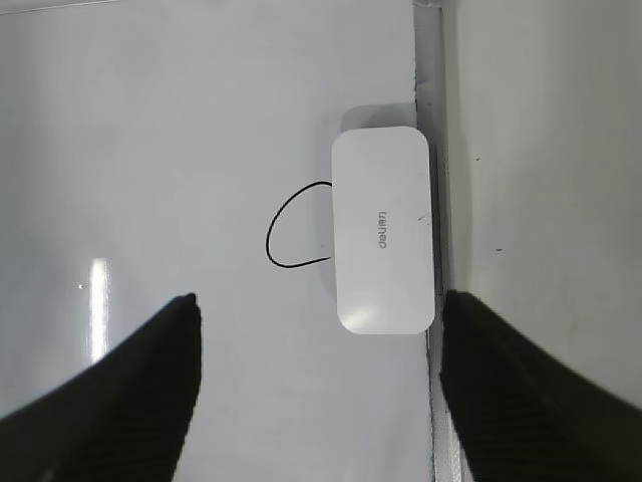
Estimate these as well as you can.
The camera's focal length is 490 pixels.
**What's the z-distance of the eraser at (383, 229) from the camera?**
I'd estimate 31.3 centimetres.

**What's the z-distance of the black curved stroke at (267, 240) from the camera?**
I'd estimate 34.9 centimetres.

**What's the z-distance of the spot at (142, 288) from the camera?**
I'd estimate 36.1 centimetres.

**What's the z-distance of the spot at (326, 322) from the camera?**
I'd estimate 34.4 centimetres.

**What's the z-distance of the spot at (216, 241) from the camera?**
I'd estimate 35.4 centimetres.

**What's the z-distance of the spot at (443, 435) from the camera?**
I'd estimate 33.4 centimetres.

